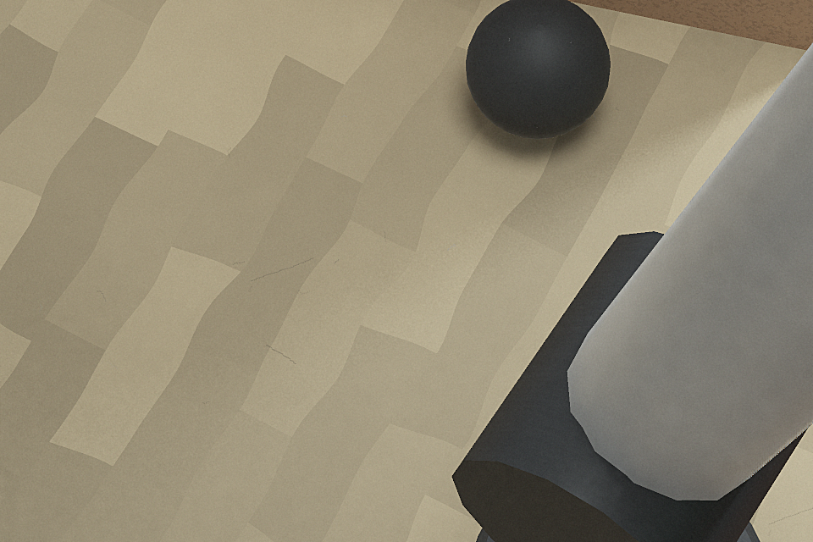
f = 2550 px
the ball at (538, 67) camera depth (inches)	38.9
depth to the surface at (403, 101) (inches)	41.1
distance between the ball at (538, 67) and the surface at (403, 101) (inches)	3.0
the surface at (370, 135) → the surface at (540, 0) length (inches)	3.6
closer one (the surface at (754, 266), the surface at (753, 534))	surface at (754, 266)
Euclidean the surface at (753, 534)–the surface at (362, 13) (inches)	11.3
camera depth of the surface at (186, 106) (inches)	41.2
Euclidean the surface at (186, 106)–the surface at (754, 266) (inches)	19.2
